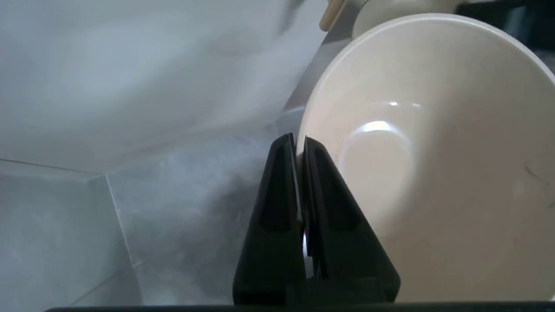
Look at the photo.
Question: How far does the camera sit from the point at <400, 216> (centimeters)?
Answer: Looks like 17.4 centimeters.

Question: The point at <243, 198> — depth (centimeters)?
Answer: Estimated at 74.9 centimeters.

Question: Between the point at <110, 274> and the point at <425, 237>, what's the distance (centimeters)?
Answer: 63.3 centimeters

Question: Please report the distance between the lens and the point at <381, 120>. Use centimeters.
Answer: Roughly 17.3 centimeters from the viewpoint.

Question: How much distance separates the camera from the point at <110, 274> (centimeters)?
Answer: I'd estimate 58.4 centimeters.

Question: Given the point at <425, 237> and the point at <106, 256>, return the one farther from the camera.
Answer: I think the point at <106, 256>.

